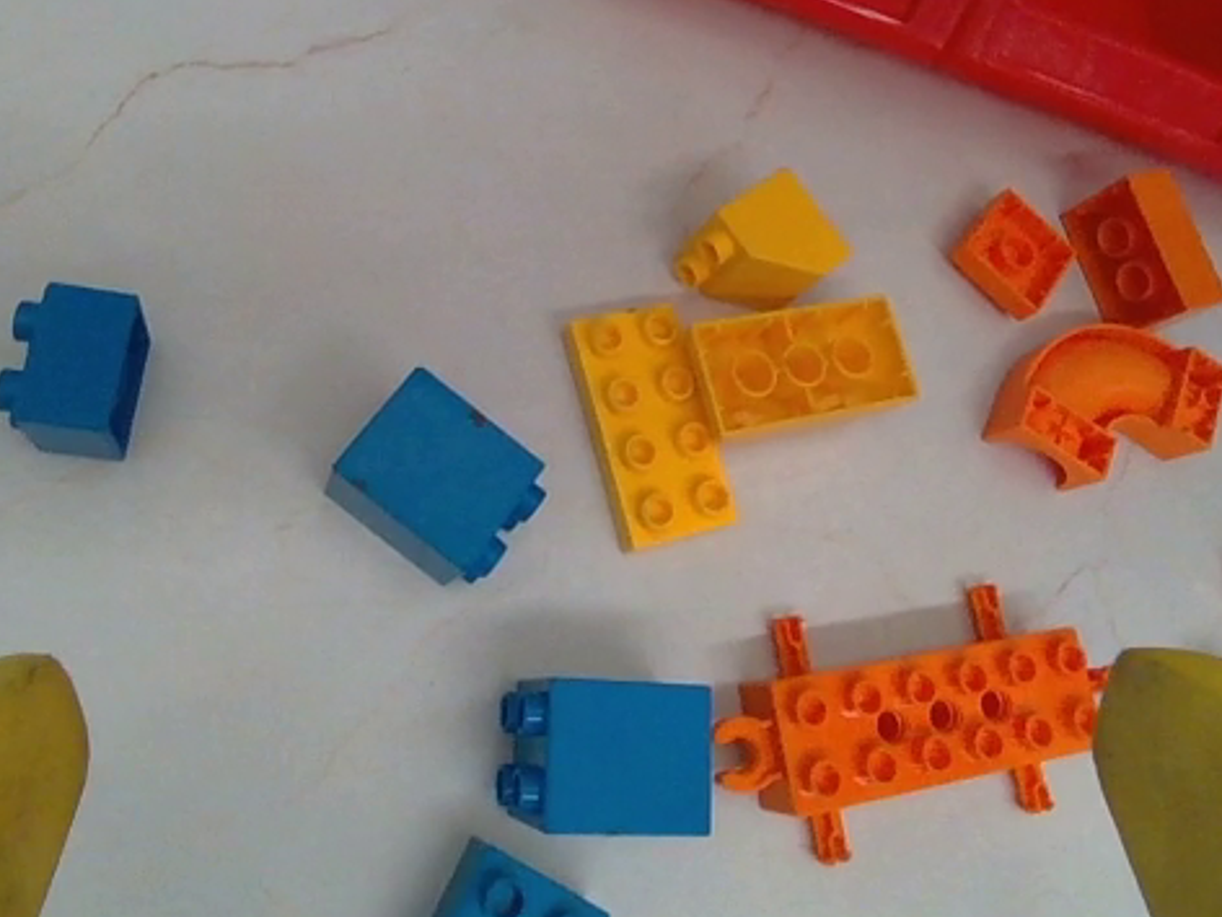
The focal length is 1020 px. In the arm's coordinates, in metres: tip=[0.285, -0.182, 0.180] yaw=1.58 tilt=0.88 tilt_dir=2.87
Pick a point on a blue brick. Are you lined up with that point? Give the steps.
Blue brick: pixel (433, 477)
Spot straight below the gripper: (372, 730)
Offset right in the picture ≈ 0.006 m
Offset up in the picture ≈ 0.053 m
Picture right, in the arm's axes = (cos(yaw), sin(yaw)) = (cos(1.58), sin(1.58)) = (-0.009, 1.000)
Picture up, in the arm's axes = (-sin(yaw), cos(yaw)) = (-1.000, -0.009)
Move = offset right × picture right + offset up × picture up = 0.006 × (-0.009, 1.000) + 0.053 × (-1.000, -0.009) = (-0.053, 0.006) m
New position = tip + move = (0.285, -0.182) + (-0.053, 0.006) = (0.232, -0.176) m
Distance to move = √((-0.053)² + 0.006²) = 0.053 m
Lined up (within 0.02 m)? 0.053 ≥ 0.02, so no
